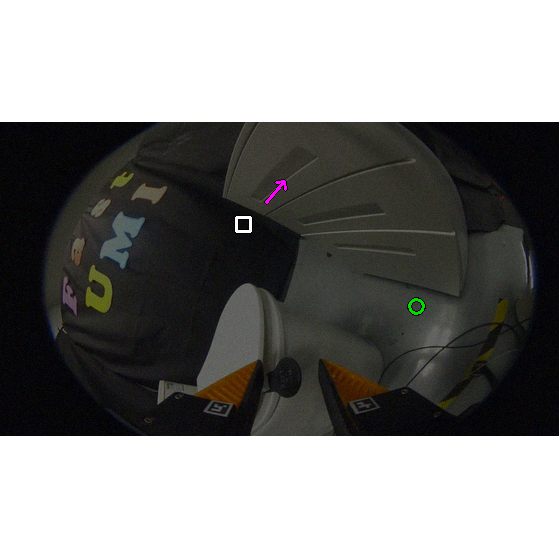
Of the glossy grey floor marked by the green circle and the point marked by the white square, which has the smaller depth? the glossy grey floor marked by the green circle
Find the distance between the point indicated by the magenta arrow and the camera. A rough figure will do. 20 centimeters
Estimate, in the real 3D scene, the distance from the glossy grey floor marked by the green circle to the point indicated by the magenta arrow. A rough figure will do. 53 centimeters
